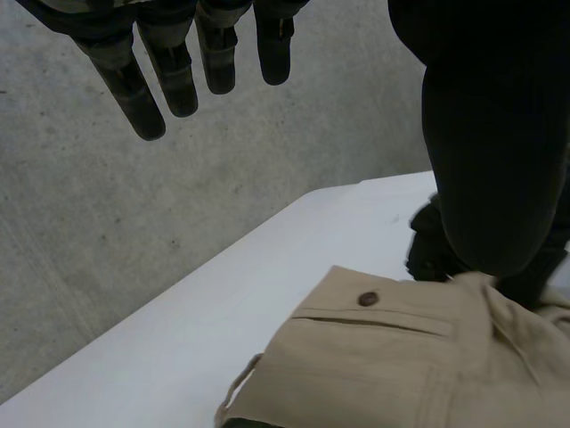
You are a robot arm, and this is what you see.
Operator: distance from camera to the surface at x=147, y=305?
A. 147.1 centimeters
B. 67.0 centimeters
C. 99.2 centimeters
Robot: B
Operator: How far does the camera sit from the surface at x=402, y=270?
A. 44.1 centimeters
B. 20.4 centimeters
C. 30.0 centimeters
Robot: A
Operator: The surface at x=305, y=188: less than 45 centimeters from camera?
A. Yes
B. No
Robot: B
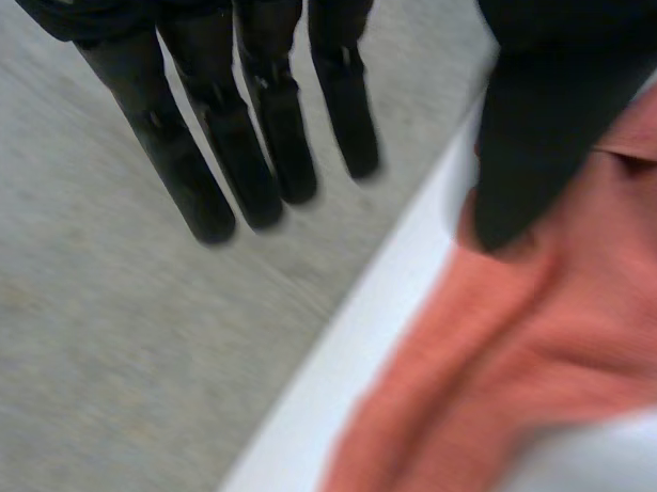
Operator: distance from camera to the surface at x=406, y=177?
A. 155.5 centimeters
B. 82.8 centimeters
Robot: B
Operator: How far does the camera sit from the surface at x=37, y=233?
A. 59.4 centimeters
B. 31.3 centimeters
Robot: A
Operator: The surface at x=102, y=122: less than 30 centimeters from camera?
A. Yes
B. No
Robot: B
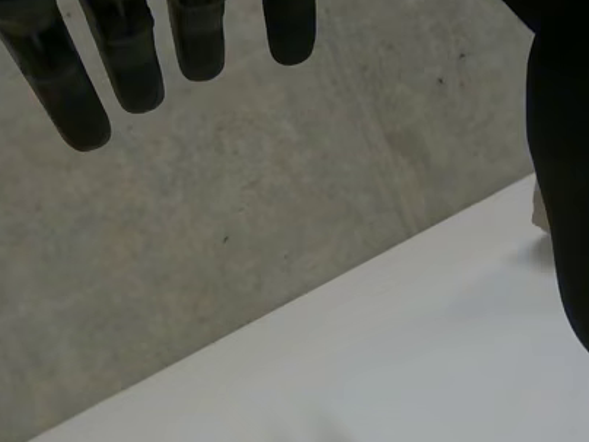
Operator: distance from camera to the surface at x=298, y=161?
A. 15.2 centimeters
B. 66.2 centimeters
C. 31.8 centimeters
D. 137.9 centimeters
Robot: B
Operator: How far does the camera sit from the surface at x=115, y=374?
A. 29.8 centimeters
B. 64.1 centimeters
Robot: B
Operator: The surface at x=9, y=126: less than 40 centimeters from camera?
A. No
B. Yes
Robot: A
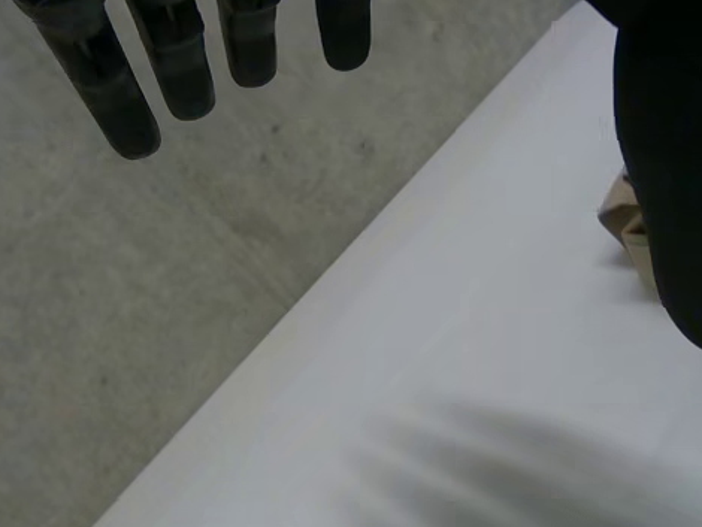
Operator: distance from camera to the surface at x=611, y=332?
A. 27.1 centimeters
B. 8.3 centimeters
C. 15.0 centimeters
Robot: A
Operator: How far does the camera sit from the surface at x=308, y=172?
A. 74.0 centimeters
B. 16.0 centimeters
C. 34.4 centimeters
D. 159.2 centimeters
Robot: A
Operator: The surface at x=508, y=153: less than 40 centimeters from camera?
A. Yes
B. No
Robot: B
